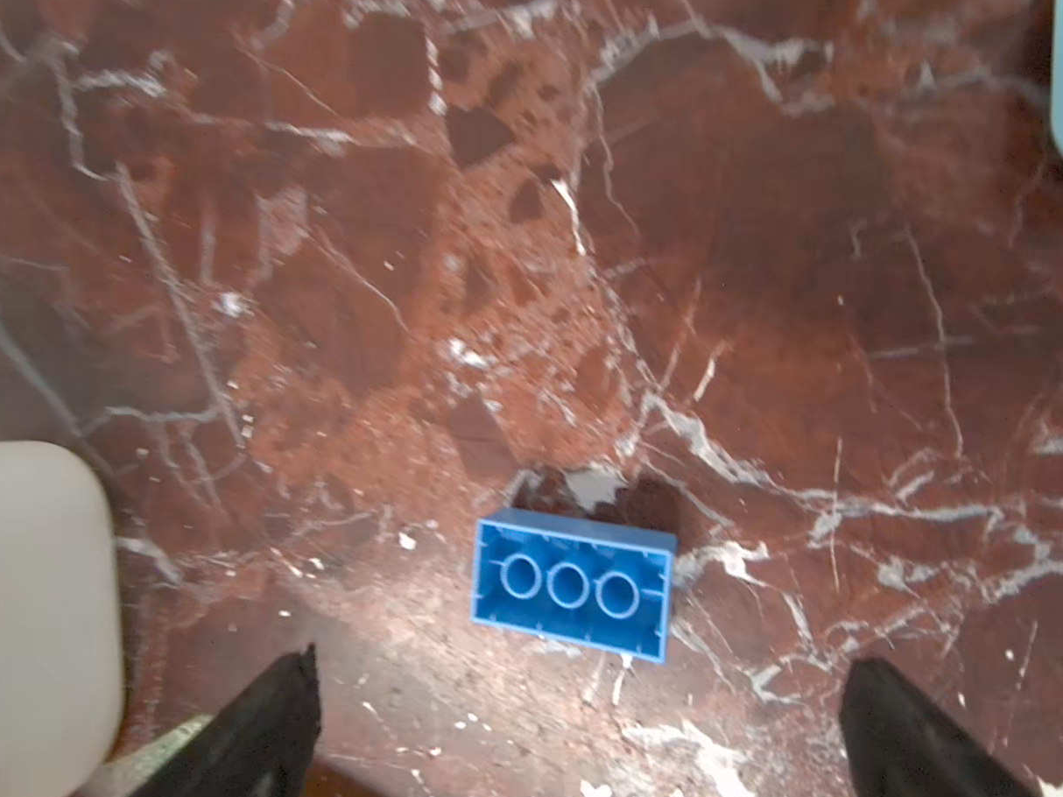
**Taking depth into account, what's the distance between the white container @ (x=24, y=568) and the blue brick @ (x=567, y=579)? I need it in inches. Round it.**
The 3D distance between the white container @ (x=24, y=568) and the blue brick @ (x=567, y=579) comes to 8 inches.

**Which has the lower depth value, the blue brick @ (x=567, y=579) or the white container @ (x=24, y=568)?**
In the depth comparison of the blue brick @ (x=567, y=579) and the white container @ (x=24, y=568), the closer one is the blue brick.

